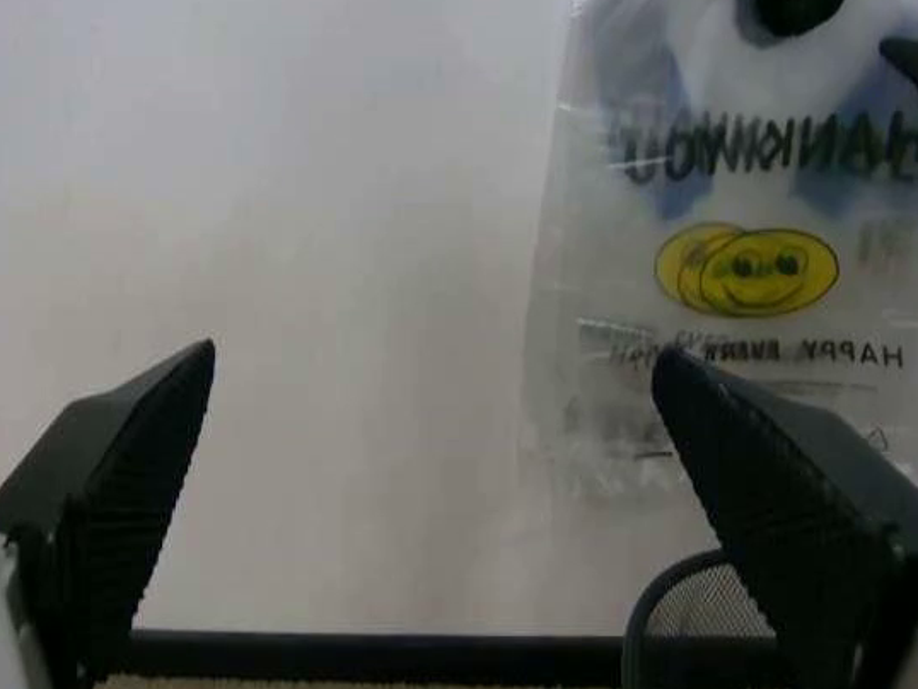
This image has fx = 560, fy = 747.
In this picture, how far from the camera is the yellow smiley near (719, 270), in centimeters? 49.4 cm
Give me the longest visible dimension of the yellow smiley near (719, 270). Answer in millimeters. 156 mm
